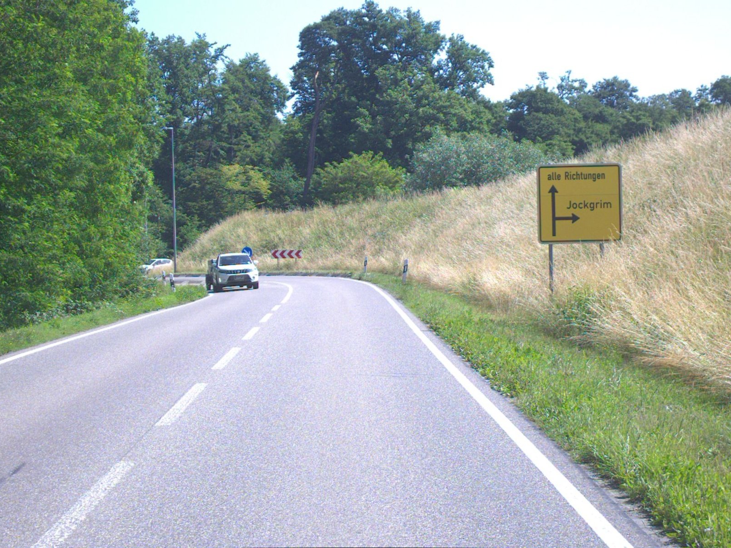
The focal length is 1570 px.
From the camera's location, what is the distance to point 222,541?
25.8 ft

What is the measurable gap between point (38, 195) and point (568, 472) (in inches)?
1028

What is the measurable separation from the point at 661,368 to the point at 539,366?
1.29 metres

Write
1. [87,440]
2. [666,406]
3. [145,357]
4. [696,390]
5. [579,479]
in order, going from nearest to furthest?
[579,479]
[87,440]
[666,406]
[696,390]
[145,357]

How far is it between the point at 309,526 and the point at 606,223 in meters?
20.2

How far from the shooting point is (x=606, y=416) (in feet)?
39.3

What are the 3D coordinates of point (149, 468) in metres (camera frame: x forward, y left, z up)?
(10.38, 1.43, -1.28)

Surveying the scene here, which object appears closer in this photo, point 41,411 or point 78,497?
point 78,497

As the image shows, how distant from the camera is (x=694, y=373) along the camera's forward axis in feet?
52.3

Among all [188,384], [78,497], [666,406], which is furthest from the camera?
[188,384]

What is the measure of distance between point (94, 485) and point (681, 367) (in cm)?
828

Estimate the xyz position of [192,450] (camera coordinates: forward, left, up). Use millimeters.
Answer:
(11299, 1251, -1265)

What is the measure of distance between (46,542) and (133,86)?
35.3 m

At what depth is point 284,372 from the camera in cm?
1816

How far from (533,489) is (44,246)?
24.8 metres

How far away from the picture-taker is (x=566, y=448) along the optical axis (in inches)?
458

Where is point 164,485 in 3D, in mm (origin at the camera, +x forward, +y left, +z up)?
(9712, 1250, -1304)

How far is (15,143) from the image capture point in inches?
1360

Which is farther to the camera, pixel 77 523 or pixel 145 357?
pixel 145 357

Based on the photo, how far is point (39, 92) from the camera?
1305 inches

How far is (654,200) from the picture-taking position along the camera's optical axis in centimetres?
3394

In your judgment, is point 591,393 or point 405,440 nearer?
point 405,440

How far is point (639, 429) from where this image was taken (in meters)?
11.1
